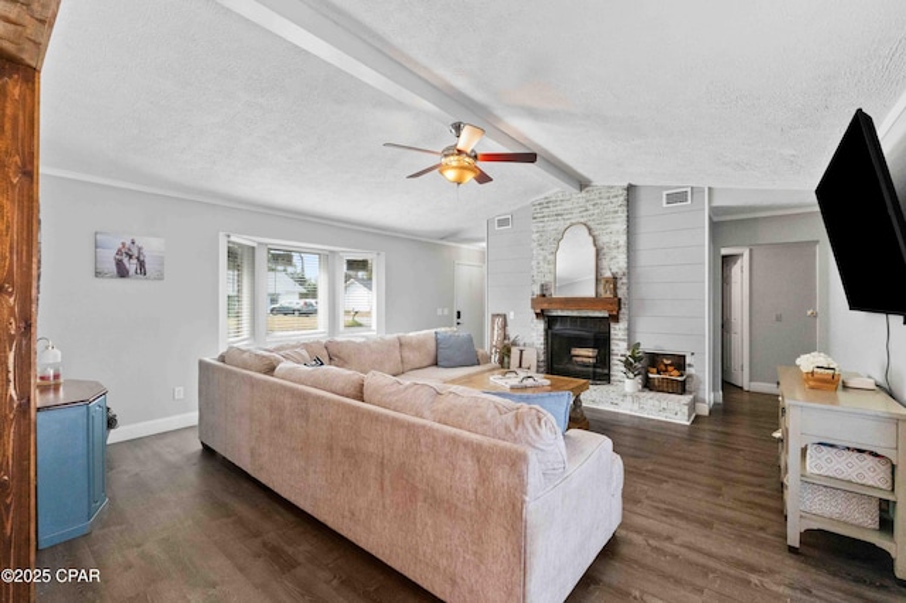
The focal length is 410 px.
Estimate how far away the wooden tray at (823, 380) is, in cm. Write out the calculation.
Edges: (802, 379), (840, 382)
Physical span ~ 21.7 cm
Span in pixels = sqrt((840 - 802)**2 + (382 - 379)**2) = 38 px
Depth = focal length * physical span / span in pixels = 410 * 21.7 / 38 = 234.1 cm
